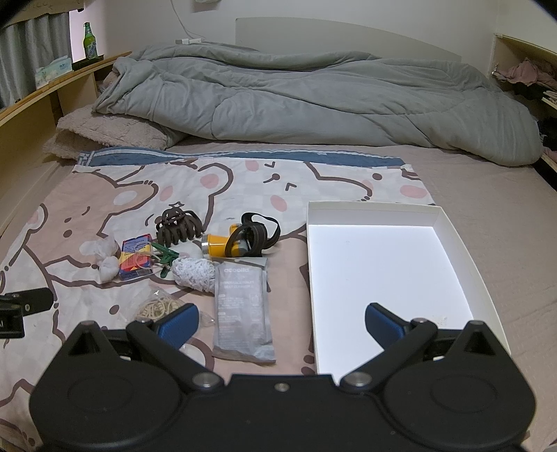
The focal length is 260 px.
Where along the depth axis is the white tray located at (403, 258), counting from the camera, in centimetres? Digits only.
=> 40.4
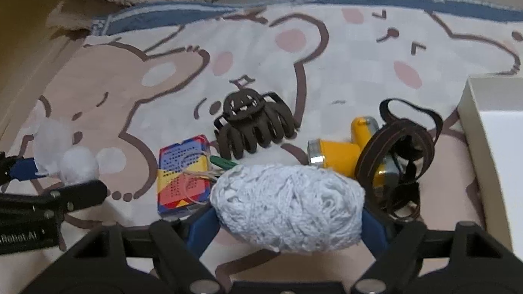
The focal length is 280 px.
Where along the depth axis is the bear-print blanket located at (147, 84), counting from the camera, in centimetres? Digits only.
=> 39.5
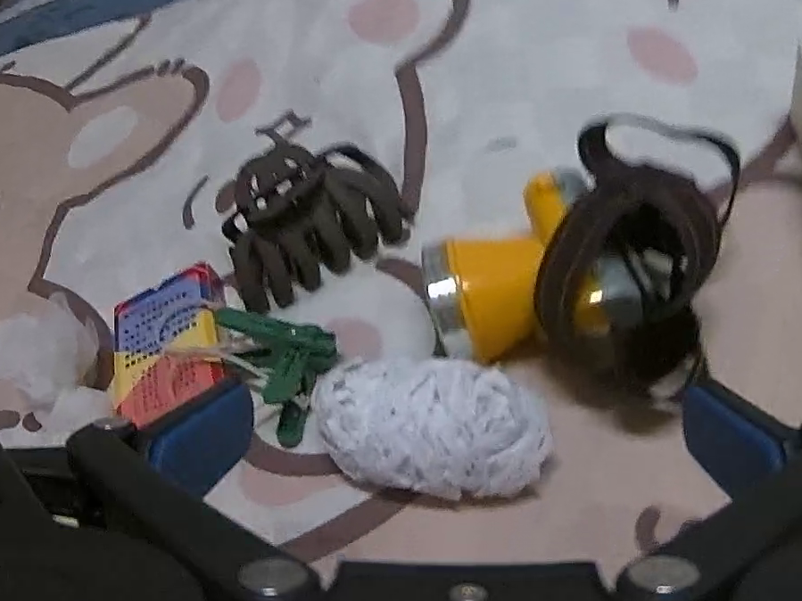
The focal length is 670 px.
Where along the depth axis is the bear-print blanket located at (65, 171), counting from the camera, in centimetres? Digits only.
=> 39.3
